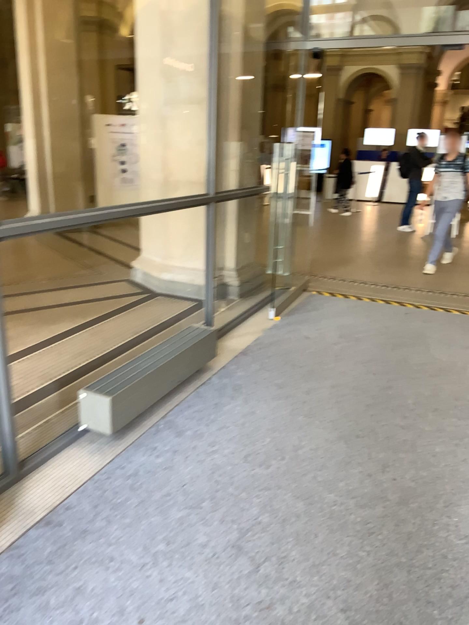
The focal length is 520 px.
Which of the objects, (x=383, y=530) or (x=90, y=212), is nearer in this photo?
(x=383, y=530)

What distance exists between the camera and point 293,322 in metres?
4.70

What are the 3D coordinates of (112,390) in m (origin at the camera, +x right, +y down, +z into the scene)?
(-0.64, 0.42, 2.72)

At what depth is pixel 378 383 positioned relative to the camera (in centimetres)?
353

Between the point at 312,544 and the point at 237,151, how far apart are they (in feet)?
11.4

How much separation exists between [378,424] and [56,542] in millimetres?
1809

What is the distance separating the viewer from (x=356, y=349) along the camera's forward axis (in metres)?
4.13

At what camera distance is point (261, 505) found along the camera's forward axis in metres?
2.29

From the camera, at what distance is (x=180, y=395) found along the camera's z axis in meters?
3.28

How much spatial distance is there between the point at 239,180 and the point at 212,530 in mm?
3319

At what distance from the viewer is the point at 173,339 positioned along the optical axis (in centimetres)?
337

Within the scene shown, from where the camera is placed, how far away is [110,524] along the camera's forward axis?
2143mm

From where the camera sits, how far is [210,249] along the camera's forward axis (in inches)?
158

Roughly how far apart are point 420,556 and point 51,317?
11.7 feet

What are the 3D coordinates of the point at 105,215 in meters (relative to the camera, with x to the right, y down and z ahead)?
(-0.67, -0.49, 2.66)

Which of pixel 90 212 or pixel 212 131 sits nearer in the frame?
pixel 90 212

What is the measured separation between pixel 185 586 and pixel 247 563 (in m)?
0.24

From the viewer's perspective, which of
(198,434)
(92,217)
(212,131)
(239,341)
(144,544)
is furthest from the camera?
(239,341)

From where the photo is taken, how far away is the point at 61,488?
7.73 ft

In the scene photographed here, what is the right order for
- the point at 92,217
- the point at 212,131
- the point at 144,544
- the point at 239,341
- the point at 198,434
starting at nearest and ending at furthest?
the point at 144,544 → the point at 92,217 → the point at 198,434 → the point at 212,131 → the point at 239,341

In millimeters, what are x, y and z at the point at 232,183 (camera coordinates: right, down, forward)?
(-31, -1137, 4652)

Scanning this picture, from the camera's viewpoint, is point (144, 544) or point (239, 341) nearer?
point (144, 544)

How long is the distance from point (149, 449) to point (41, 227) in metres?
1.21
